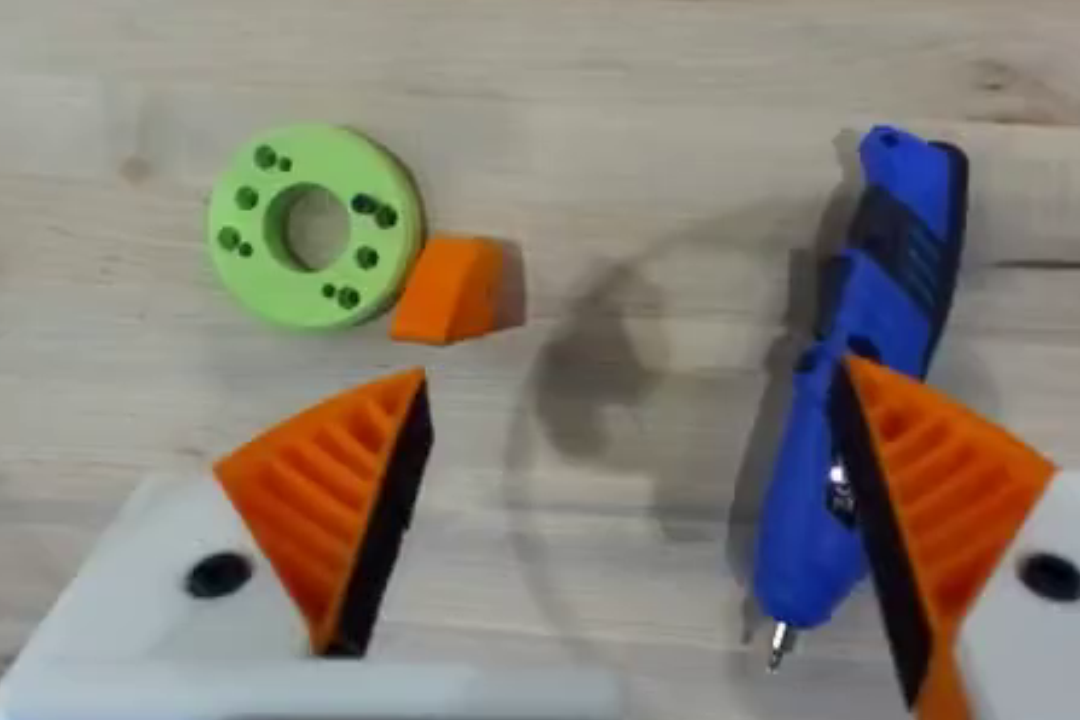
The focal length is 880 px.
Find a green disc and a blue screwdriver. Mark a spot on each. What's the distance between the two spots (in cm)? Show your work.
Green disc: at (295, 160), depth ≈ 37.2 cm
Blue screwdriver: at (892, 274), depth ≈ 34.4 cm
Difference across the image ≈ 24.7 cm
Depth difference = 37.2 - 34.4 = 2.8 cm
Distance = √(difference across the image² + depth difference²) = √(24.7² + 2.8²) = 24.9 cm
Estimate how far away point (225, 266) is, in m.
0.377
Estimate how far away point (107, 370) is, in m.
0.404
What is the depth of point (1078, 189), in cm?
37.4
